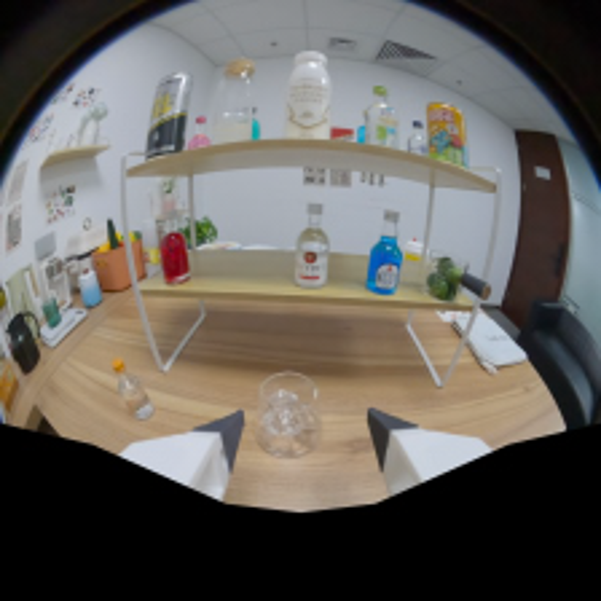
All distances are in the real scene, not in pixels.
The spot at pixel (299, 419) from the spot at pixel (347, 358), distance?
=> Looks like 8.3 in.
The spot at pixel (140, 304) from the spot at pixel (210, 419), distance?
=> Looks like 7.5 in.
The spot at pixel (309, 264) from the spot at pixel (422, 355), distance?
=> Looks like 12.1 in.
How far away does the spot at pixel (140, 304) sit from the point where this was shot?
=> It's 11.0 in away.
